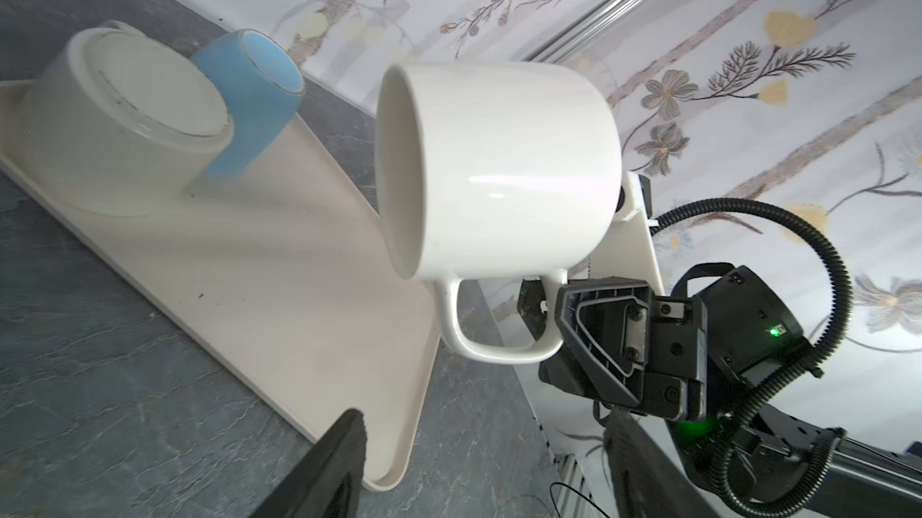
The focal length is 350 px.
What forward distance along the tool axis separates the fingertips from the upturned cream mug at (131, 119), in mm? 129
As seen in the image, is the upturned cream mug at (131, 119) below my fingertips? no
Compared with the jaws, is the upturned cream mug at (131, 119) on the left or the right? left
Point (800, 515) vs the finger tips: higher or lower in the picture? lower
